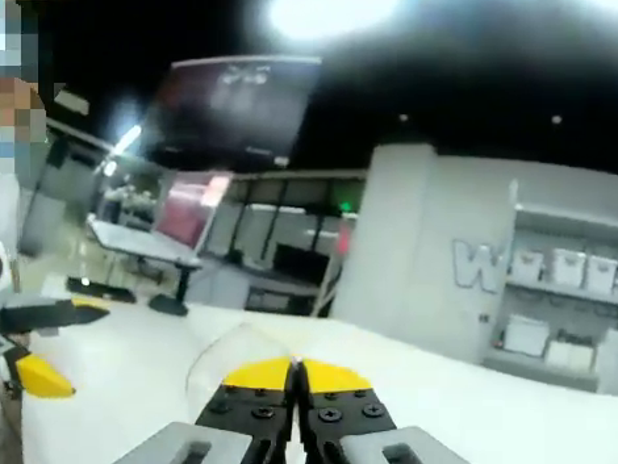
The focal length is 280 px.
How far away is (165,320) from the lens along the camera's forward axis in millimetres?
517

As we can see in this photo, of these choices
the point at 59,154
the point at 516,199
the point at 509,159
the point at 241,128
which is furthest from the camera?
the point at 59,154

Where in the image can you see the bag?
[232,345]

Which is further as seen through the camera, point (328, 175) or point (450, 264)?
point (328, 175)

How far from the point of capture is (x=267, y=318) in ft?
2.873

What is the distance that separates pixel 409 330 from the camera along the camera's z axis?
9.060ft

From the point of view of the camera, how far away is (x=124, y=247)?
51.1cm

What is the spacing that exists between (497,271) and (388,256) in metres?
1.250

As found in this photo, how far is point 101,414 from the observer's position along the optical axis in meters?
0.170

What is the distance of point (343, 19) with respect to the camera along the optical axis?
1.466 meters

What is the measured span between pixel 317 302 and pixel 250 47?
2846mm

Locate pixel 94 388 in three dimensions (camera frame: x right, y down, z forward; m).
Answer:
(-0.230, 0.173, 0.200)

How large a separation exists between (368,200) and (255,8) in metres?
2.481

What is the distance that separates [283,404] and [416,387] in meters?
0.638

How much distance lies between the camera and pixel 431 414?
1.330 feet

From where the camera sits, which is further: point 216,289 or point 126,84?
point 126,84

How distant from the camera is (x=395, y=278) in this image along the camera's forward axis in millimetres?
2920

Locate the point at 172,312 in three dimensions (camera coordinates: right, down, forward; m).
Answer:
(-0.311, 0.186, 0.571)
